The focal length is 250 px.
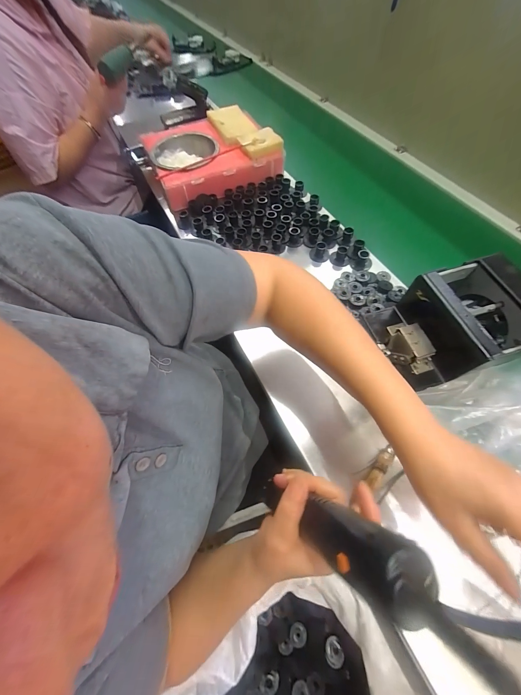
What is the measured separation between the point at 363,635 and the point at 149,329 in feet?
1.507

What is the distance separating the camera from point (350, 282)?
483 mm

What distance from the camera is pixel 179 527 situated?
250 mm

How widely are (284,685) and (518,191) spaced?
1523 millimetres

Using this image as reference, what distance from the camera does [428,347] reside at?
1.051ft

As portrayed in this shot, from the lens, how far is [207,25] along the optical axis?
1.152 m

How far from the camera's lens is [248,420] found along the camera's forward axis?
17.57 inches

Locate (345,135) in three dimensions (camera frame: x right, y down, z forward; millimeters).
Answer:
(244, -606, 727)

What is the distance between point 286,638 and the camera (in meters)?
0.385

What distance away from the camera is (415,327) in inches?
13.03

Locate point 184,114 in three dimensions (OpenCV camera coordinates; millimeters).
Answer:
(-222, -679, 742)

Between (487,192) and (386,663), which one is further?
(487,192)

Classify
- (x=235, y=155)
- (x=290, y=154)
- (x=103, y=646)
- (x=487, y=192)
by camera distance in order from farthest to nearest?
(x=487, y=192) → (x=290, y=154) → (x=235, y=155) → (x=103, y=646)

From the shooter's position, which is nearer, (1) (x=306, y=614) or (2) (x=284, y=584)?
(2) (x=284, y=584)

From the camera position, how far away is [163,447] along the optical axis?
0.249 metres

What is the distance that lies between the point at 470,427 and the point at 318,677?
1.457ft

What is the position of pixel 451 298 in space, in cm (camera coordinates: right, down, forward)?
(23.0, -5.9, 30.7)

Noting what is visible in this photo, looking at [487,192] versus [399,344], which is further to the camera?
[487,192]

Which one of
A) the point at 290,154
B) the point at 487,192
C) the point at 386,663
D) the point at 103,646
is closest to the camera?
the point at 103,646

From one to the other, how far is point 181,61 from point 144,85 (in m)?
0.153

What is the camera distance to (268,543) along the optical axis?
0.205 m

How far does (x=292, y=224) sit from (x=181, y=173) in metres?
0.270

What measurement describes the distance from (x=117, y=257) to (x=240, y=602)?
1.073 feet
